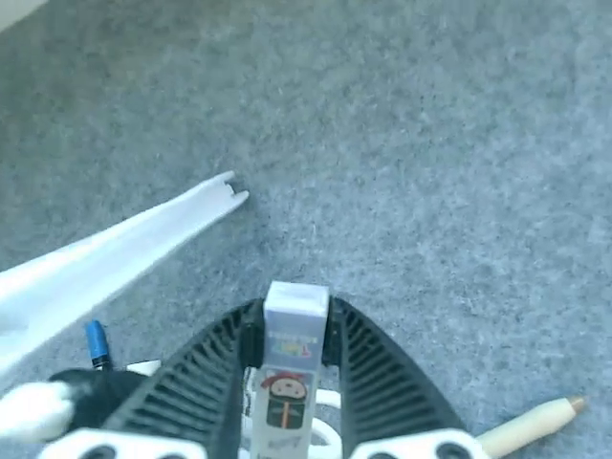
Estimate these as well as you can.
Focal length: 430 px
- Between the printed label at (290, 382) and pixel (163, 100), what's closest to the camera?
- the printed label at (290, 382)
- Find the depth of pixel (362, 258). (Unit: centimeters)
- 23.8 centimeters
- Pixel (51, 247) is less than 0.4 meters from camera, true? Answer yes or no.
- yes
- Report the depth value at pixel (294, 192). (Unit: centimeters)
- 26.2 centimeters
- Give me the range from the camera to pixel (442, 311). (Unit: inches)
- 8.5 inches
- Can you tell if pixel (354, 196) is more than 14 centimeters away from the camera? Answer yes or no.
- yes
